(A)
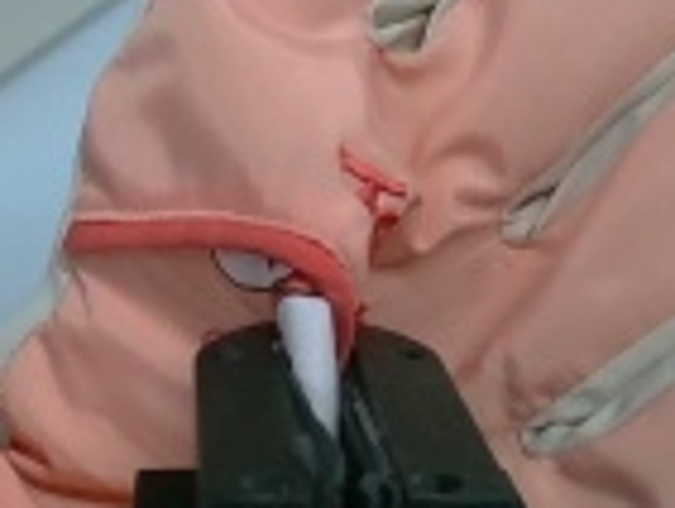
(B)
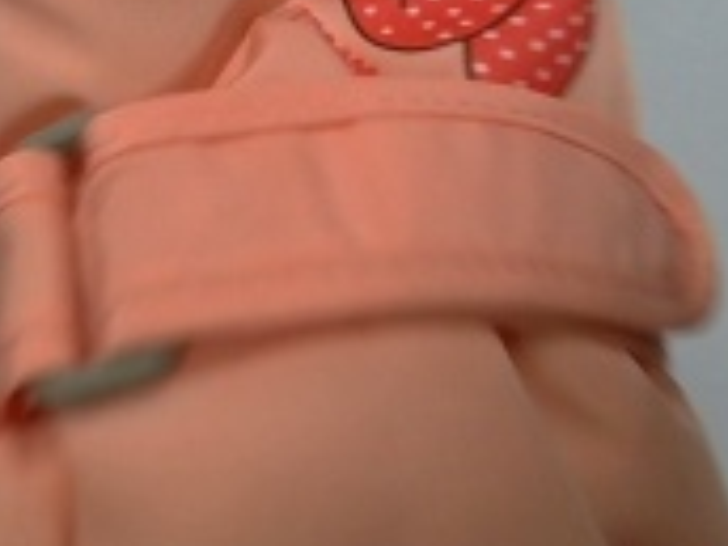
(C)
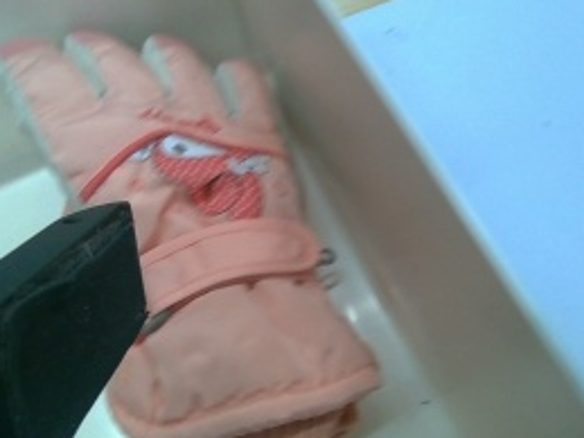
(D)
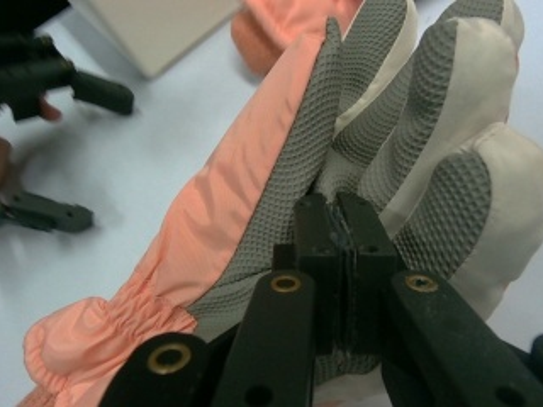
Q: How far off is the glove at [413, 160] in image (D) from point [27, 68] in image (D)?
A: 25.4 cm
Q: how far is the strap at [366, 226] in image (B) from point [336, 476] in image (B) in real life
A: 2.4 cm
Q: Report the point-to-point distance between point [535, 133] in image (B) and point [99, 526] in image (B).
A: 5.8 cm
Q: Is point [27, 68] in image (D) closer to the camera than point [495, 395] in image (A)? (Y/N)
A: N
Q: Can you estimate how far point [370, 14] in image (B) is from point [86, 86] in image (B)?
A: 3.5 cm
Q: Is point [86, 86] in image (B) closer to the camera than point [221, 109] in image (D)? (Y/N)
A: Y
